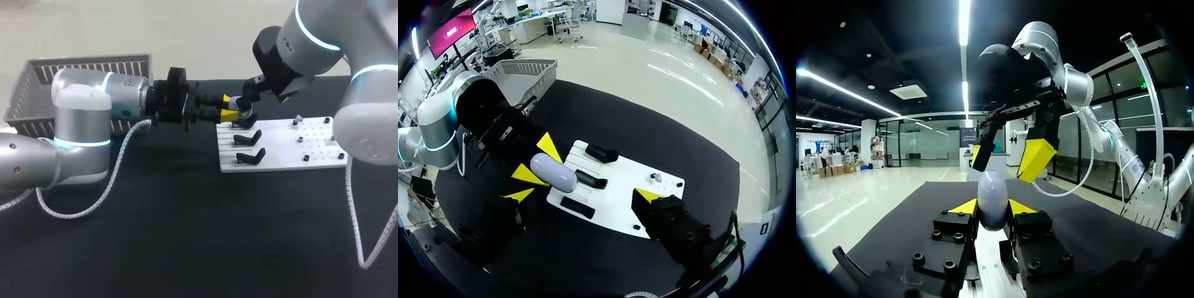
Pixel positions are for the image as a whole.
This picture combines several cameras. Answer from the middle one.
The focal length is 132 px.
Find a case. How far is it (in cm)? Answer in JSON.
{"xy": [553, 174], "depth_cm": 11.2}
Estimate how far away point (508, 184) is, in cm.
26.4
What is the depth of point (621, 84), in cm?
154.8
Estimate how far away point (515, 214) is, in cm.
6.7
